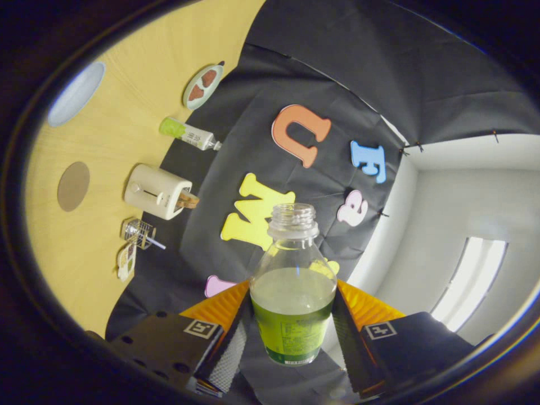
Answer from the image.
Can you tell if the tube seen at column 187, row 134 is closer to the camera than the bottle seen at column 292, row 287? No.
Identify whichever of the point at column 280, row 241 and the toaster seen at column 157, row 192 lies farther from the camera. The toaster seen at column 157, row 192 is further away.
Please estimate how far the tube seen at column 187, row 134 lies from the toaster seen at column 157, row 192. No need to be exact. Close to 20 centimeters.
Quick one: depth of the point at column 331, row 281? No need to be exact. 11 centimeters or so.
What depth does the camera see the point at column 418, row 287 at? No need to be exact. Approximately 81 centimeters.
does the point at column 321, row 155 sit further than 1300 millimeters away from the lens No.
